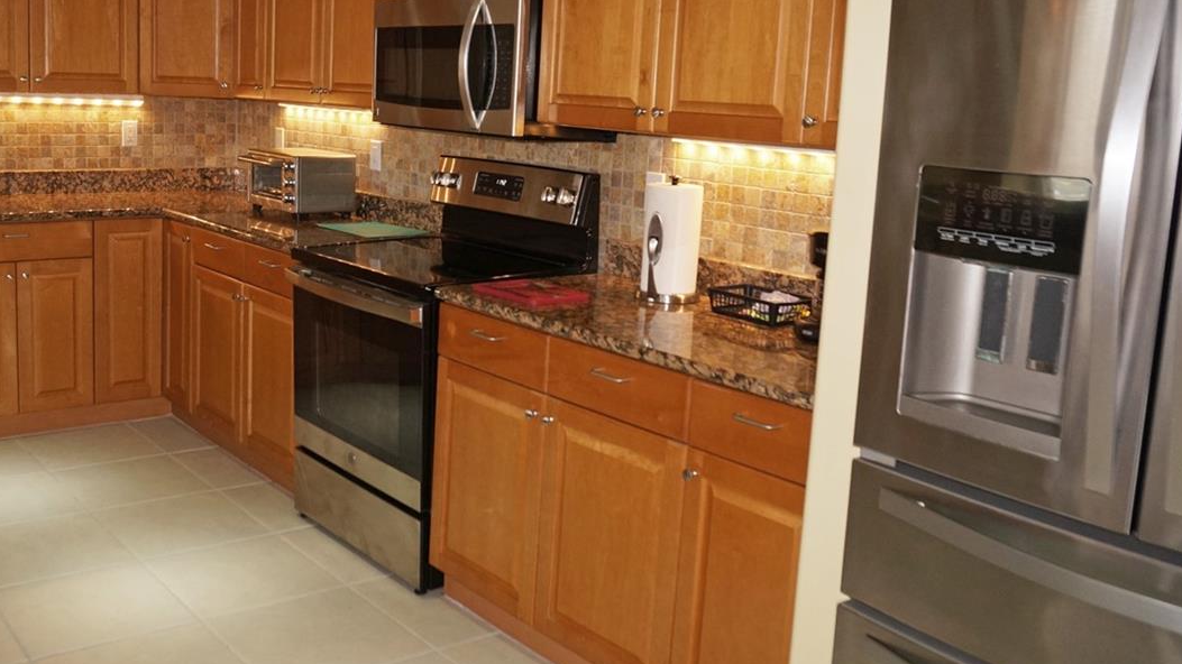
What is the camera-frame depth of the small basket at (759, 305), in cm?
294.2
